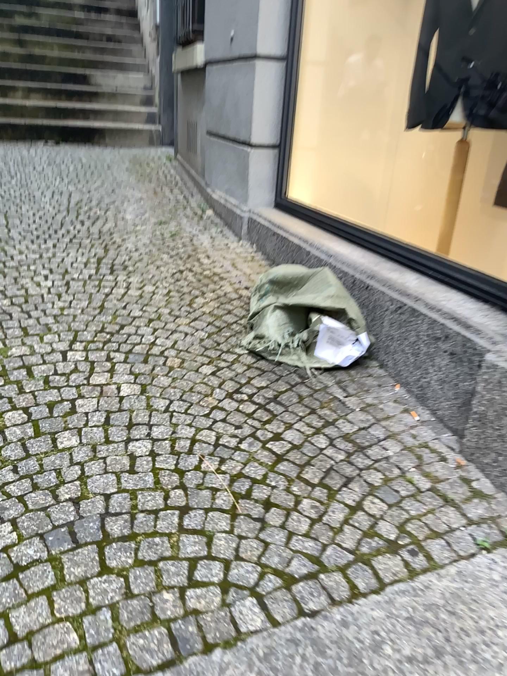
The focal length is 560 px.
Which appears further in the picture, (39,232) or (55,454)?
(39,232)

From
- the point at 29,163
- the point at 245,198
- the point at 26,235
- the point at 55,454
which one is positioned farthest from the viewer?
the point at 29,163

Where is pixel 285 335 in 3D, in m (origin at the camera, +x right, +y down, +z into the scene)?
(0.11, 0.02, 1.87)

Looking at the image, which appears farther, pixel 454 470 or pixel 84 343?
pixel 84 343

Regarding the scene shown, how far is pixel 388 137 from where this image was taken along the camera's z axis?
10.0 feet

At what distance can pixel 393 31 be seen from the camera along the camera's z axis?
2.91 metres

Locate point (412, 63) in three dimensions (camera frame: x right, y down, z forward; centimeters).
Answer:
(75, -126, 265)

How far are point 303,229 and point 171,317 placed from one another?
710 millimetres

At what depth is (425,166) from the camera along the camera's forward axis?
9.29ft

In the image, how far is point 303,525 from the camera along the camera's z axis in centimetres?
123

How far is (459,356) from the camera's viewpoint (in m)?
1.53

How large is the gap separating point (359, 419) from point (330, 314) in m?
0.42

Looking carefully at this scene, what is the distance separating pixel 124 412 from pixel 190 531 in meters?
0.47

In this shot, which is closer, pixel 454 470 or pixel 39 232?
pixel 454 470

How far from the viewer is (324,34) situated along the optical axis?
9.14ft

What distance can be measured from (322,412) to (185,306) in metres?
0.80

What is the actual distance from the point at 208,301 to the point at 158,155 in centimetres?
287

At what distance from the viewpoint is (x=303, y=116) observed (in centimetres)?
288

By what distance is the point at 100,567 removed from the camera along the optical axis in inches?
42.6

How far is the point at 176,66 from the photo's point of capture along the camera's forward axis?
4117mm

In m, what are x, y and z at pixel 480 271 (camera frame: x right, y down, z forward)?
(0.84, -0.22, 2.07)

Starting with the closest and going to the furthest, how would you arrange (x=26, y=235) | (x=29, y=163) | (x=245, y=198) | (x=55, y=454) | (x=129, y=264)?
1. (x=55, y=454)
2. (x=129, y=264)
3. (x=26, y=235)
4. (x=245, y=198)
5. (x=29, y=163)

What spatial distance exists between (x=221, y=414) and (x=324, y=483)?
0.37m
